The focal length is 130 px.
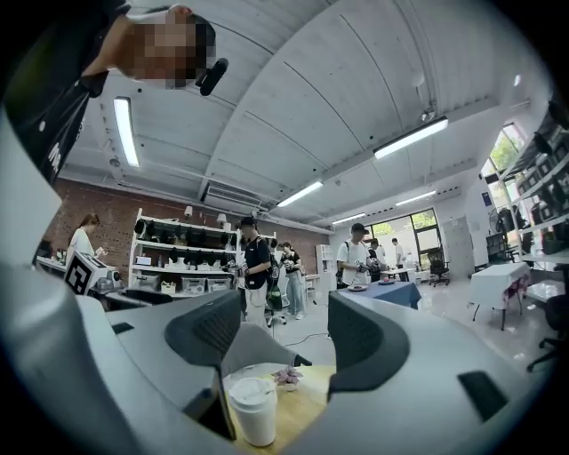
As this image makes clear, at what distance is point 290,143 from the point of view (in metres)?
1.944

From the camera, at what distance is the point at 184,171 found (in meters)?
1.994

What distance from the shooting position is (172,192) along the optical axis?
9.156 ft

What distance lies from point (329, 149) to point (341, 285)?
221.7 cm

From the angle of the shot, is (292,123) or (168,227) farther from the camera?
(168,227)

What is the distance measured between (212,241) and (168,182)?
5.856ft

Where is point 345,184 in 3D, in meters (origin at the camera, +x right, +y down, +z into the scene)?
(1.529, -1.016, 3.047)

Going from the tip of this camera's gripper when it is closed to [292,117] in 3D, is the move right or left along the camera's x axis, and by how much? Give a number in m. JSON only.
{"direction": "right", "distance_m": 0.130}

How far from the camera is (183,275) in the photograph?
2.250m

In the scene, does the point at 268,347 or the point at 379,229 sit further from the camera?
the point at 379,229

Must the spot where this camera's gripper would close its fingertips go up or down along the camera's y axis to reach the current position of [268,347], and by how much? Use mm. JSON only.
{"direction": "down", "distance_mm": 678}

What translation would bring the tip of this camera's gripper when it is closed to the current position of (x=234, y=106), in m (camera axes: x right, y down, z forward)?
(-0.594, -1.537, 1.181)

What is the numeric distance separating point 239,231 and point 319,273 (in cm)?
382.0

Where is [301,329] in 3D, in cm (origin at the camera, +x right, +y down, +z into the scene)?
(34.3, 186.9, 207.1)

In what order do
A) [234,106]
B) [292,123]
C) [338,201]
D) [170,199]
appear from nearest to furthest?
[234,106] < [292,123] < [170,199] < [338,201]

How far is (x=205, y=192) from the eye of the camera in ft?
9.395

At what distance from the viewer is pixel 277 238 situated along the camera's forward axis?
4.439 meters

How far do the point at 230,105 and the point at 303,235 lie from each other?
4.669 metres

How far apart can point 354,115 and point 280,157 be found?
135.4 cm

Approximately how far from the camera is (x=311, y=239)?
553.0 centimetres

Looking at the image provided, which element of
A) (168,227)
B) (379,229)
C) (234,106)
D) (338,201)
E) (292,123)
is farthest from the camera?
(379,229)

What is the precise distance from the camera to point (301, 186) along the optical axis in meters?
3.160

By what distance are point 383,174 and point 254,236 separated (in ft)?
10.204

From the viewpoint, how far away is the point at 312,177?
2830 mm

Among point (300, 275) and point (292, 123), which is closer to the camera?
point (292, 123)

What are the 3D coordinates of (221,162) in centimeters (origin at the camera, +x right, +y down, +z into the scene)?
(-113.2, -118.4, 224.2)

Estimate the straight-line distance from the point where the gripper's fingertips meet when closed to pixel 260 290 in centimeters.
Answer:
160.1
